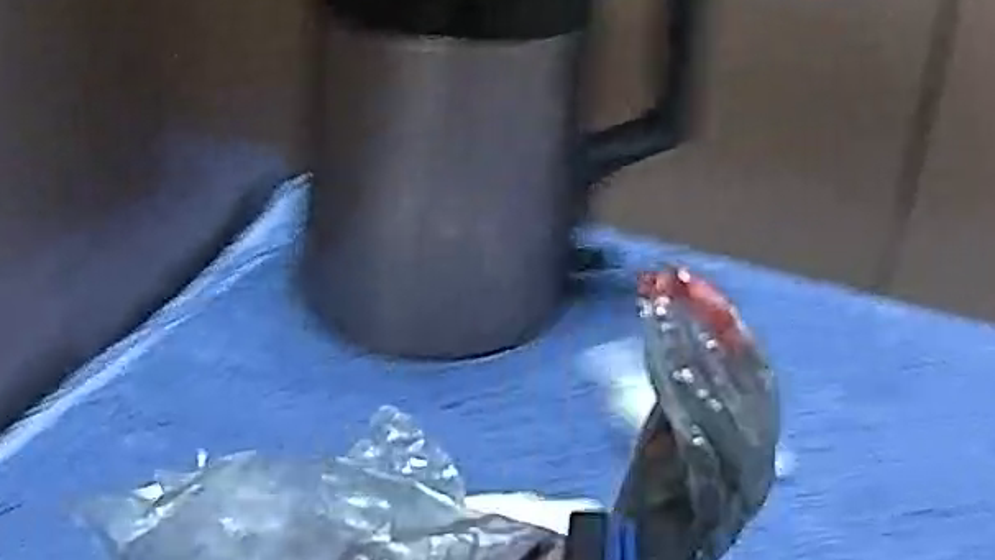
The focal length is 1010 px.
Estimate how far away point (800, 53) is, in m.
1.158
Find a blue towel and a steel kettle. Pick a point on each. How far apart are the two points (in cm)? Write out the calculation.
Blue towel: pixel (979, 490), depth ≈ 44.8 cm
Steel kettle: pixel (458, 165), depth ≈ 46.1 cm
Gap across the image ≈ 28.8 cm
Depth gap = 46.1 − 44.8 = 1.3 cm
Distance = √(gap across the image² + depth gap²) = √(28.8² + 1.3²) = 28.8 cm
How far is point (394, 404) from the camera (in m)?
0.460
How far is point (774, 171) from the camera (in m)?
1.237
